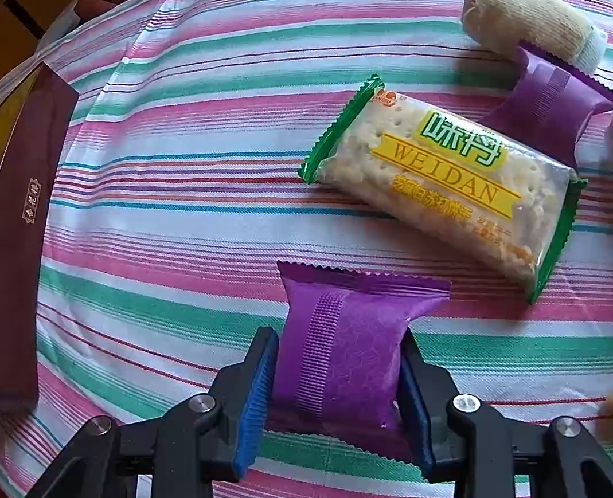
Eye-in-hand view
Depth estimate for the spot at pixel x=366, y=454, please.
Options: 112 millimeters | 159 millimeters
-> 112 millimeters
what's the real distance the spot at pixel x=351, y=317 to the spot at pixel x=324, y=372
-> 17 millimeters
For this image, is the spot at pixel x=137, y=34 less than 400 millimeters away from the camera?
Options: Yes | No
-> Yes
